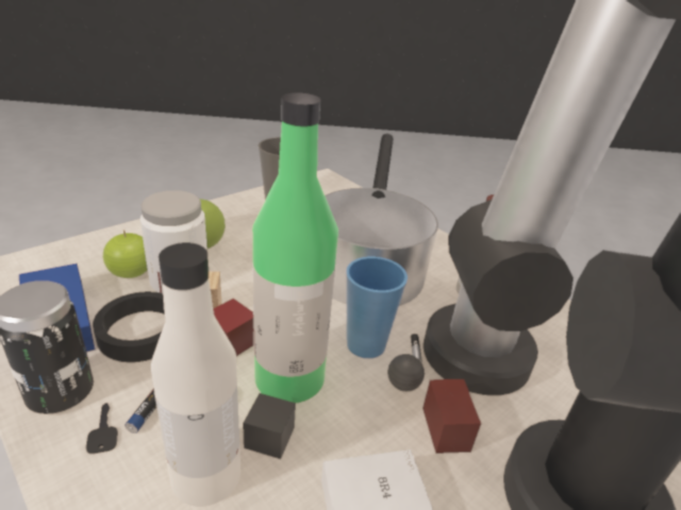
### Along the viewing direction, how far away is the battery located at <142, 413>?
47.1 centimetres

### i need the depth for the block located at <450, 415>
46.3 centimetres

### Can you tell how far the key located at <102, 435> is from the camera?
46.1 centimetres

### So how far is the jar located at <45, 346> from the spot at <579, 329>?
43.6 centimetres

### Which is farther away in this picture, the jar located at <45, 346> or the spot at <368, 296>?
The spot at <368, 296>

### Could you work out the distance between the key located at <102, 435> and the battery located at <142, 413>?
3.7 centimetres

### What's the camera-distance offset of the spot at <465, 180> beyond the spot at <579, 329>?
227.7 centimetres

